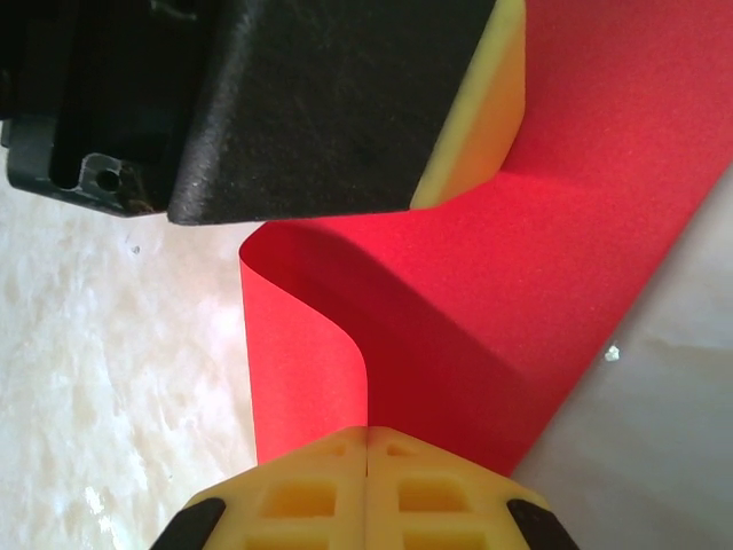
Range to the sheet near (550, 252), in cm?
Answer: 9.7 cm
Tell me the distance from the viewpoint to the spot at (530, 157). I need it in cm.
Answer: 10.1 cm
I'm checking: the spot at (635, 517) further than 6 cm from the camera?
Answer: Yes
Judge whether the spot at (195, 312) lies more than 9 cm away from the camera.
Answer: Yes
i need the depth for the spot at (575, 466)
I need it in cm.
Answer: 8.9 cm
